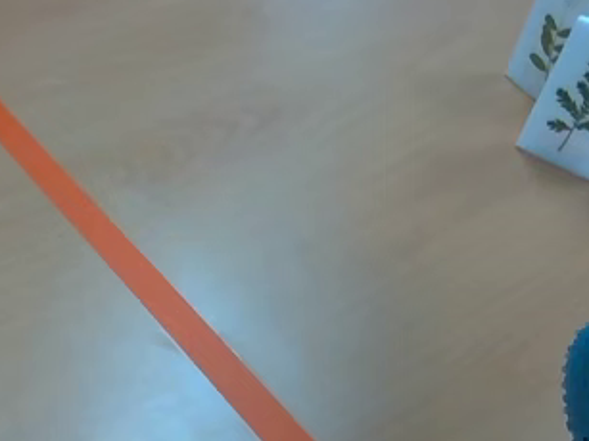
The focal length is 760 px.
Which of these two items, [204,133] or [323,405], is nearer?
[323,405]

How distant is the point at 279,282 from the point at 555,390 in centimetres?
14.4

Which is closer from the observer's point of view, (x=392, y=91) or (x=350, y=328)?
(x=350, y=328)

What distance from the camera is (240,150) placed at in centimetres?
46.3

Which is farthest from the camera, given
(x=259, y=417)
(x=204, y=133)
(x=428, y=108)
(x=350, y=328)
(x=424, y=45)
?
(x=424, y=45)

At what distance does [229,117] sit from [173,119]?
3.5 centimetres

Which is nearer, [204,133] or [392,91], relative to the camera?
[204,133]

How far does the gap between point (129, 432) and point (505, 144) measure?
311 millimetres

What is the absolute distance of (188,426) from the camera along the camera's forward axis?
12.84 inches

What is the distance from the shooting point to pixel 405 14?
1.969 feet

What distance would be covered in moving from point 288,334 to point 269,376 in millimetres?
28

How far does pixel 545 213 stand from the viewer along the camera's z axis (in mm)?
464

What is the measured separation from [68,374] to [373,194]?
20.8 centimetres

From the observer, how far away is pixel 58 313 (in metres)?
0.36

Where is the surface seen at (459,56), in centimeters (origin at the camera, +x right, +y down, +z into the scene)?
(11.5, -11.5, 56.9)

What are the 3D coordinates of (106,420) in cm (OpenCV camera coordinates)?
(-8.3, 8.9, 32.1)

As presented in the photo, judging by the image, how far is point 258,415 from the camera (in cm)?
33.6

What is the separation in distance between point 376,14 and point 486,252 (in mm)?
239

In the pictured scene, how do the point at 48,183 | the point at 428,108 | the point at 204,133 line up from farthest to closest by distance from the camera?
the point at 428,108 → the point at 204,133 → the point at 48,183

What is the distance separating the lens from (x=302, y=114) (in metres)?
0.50

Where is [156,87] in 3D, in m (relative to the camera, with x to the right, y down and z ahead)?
(-0.090, -0.085, 0.495)

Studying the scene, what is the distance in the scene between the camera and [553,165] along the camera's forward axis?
1.636 ft

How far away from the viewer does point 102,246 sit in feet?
1.29
